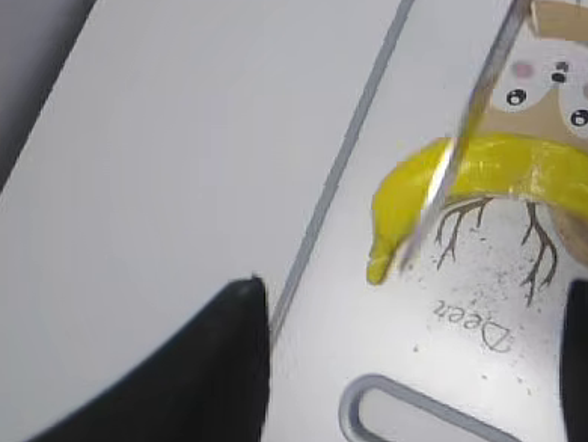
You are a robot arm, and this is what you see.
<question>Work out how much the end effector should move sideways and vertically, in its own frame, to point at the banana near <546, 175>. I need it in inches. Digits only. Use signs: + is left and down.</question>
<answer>[-2.8, 3.2]</answer>
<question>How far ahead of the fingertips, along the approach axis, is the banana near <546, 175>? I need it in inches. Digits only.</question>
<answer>9.9</answer>
